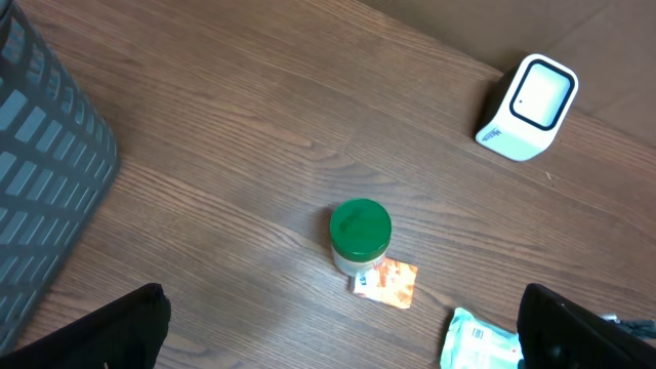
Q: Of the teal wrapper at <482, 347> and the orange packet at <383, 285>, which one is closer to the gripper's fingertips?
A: The orange packet.
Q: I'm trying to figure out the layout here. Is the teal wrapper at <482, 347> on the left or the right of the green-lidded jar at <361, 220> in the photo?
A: Right.
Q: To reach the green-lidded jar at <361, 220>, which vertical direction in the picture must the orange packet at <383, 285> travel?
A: Up.
